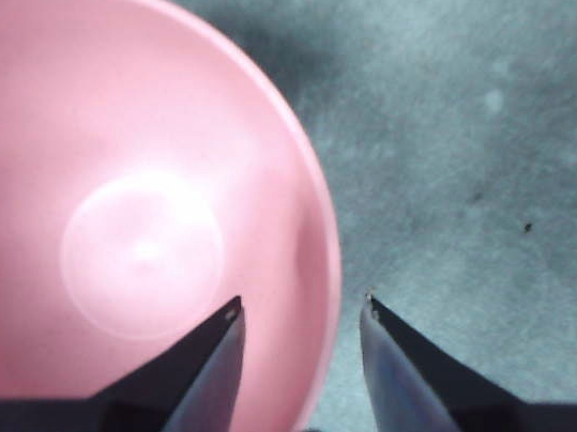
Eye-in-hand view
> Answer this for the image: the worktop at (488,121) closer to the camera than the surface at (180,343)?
Nope.
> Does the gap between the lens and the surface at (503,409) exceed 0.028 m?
Yep.
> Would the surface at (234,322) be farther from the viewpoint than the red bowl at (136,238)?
Nope.
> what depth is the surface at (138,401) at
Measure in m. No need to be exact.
0.08 m.
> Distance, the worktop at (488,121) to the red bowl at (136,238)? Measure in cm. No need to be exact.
15 cm.
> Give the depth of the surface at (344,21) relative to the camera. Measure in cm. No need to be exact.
20 cm.
